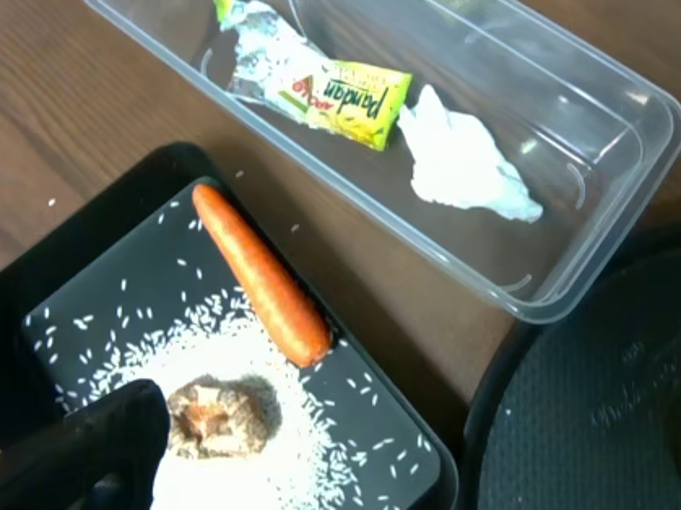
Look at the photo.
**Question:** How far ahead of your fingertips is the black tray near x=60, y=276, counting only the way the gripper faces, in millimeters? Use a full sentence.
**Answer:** Depth-wise, along the approach, the black tray near x=60, y=276 lies in front of the fingers by 215 millimeters.

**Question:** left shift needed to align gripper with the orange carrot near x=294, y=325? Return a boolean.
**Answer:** true

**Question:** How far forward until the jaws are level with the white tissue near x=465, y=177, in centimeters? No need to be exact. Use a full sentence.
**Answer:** Projected onto the approach axis, the distance from the fingertips to the white tissue near x=465, y=177 comes to 22 centimeters.

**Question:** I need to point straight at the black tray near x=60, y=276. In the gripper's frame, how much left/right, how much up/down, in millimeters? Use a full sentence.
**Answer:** To line the gripper up with the black tray near x=60, y=276 in its own frame, it should move 229 millimeters to the left and 111 millimeters down.

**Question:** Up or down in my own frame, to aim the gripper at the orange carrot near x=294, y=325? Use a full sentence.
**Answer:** In the gripper's frame, pointing straight at the orange carrot near x=294, y=325 requires the gripper to move down.

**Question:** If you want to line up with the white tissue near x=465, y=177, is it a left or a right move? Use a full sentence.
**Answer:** In the photo, the white tissue near x=465, y=177 is found to the right of the gripper.

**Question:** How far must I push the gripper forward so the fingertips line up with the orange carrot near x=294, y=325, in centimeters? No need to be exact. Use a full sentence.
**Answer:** Counting only the direction the gripper points, the orange carrot near x=294, y=325 is ahead of the jaw tips by 18 centimeters.

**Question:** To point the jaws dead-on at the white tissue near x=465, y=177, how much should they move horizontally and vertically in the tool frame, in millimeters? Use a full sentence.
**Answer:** Aligning the claw with the white tissue near x=465, y=177 in the gripper frame takes 29 millimeters to the right and 44 millimeters down.

